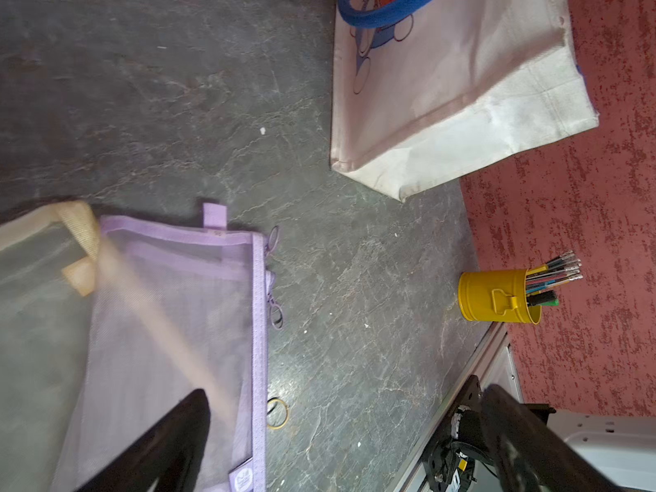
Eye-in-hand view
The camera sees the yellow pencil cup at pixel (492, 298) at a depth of 18.5 in.
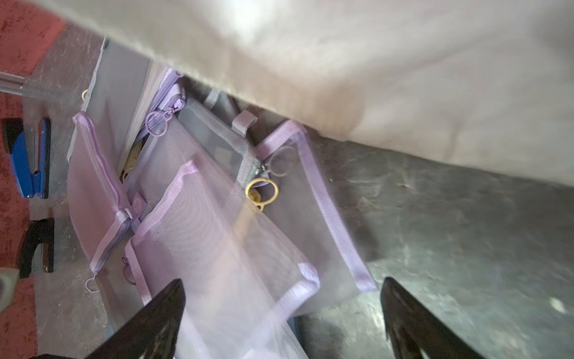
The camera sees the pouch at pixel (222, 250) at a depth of 6.7 in.
